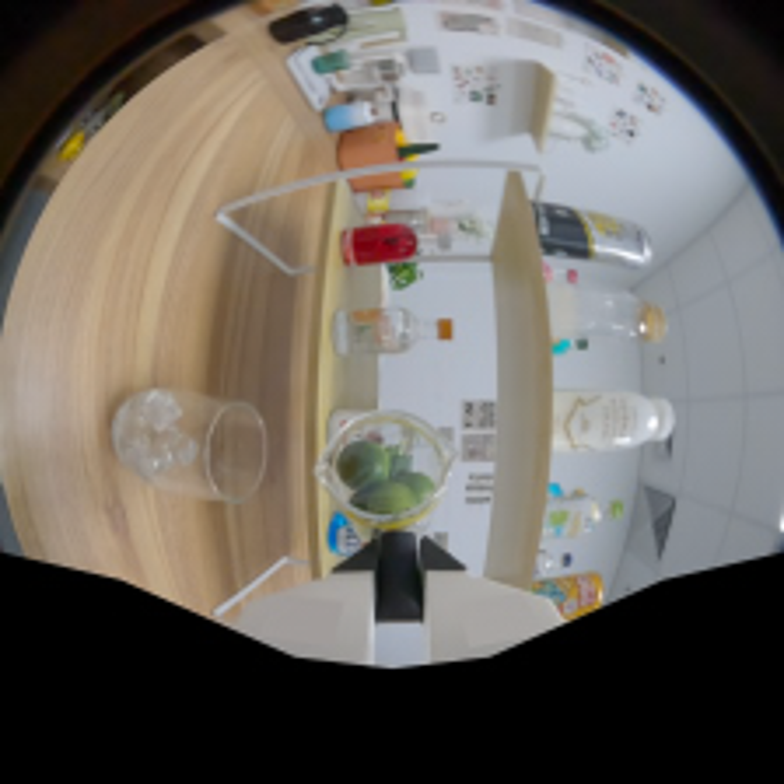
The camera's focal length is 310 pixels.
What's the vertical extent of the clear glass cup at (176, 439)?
Around 0.14 m.
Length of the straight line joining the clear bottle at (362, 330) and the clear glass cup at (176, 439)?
Around 0.16 m.
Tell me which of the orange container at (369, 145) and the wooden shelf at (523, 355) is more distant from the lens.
The orange container.
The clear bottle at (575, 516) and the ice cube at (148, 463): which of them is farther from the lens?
The clear bottle.
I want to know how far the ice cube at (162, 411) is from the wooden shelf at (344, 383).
Around 0.17 m.
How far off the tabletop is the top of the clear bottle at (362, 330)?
Around 0.25 m.
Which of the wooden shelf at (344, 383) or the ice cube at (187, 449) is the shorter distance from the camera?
The ice cube.
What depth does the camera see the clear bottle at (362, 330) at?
Around 0.24 m.
